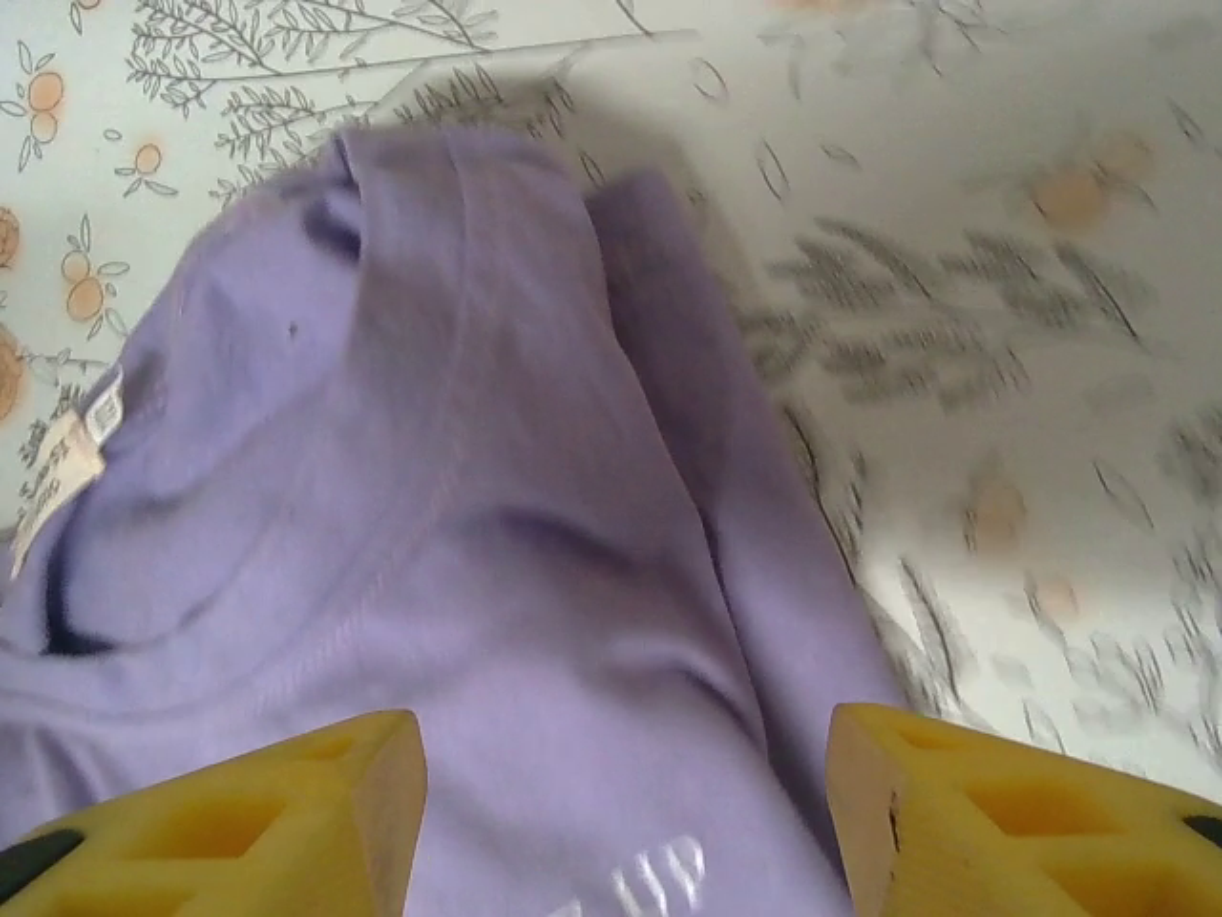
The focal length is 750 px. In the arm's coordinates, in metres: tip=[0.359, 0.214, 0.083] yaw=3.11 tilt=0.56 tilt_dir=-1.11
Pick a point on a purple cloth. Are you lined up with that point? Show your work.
Purple cloth: pixel (447, 457)
Going straight down, the gripper lands at: (689, 667)
Gap right in the image ≈ -0.038 m
Gap up in the image ≈ 0.038 m
Image right, in the arm's axes = (cos(yaw), sin(yaw)) = (cos(3.11), sin(3.11)) = (-1.000, 0.032)
Image up, in the arm's axes = (-sin(yaw), cos(yaw)) = (-0.032, -1.000)
Move = gap right × image right + gap up × image up = -0.038 × (-1.000, 0.032) + 0.038 × (-0.032, -1.000) = (0.037, -0.039) m
New position = tip + move = (0.359, 0.214) + (0.037, -0.039) = (0.396, 0.175) m
Distance to move = √(0.037² + (-0.039)²) = 0.054 m
Lined up (within 0.02 m)? 0.054 ≥ 0.02, so no
